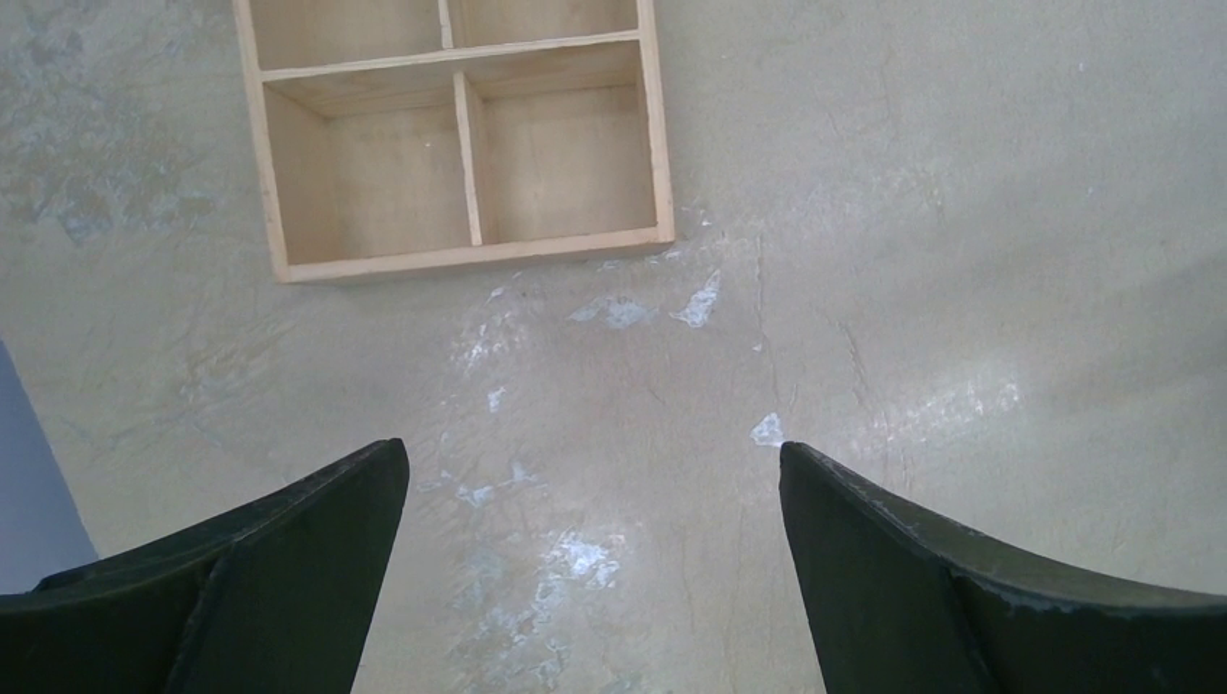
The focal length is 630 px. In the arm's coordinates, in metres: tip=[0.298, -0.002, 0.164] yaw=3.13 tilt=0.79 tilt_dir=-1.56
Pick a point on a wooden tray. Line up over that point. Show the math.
Wooden tray: pixel (525, 177)
Where the gripper would land: (611, 385)
Offset right in the picture ≈ -0.041 m
Offset up in the picture ≈ 0.099 m
Picture right, in the arm's axes = (cos(yaw), sin(yaw)) = (cos(3.13), sin(3.13)) = (-1.000, 0.012)
Picture up, in the arm's axes = (-sin(yaw), cos(yaw)) = (-0.012, -1.000)
Move = offset right × picture right + offset up × picture up = -0.041 × (-1.000, 0.012) + 0.099 × (-0.012, -1.000) = (0.040, -0.099) m
Target = tip + move = (0.298, -0.002) + (0.040, -0.099) = (0.338, -0.101) m
Distance to move = √(0.040² + (-0.099)²) = 0.107 m
Lined up to begin with (within 0.02 m)? 0.107 ≥ 0.02, so no
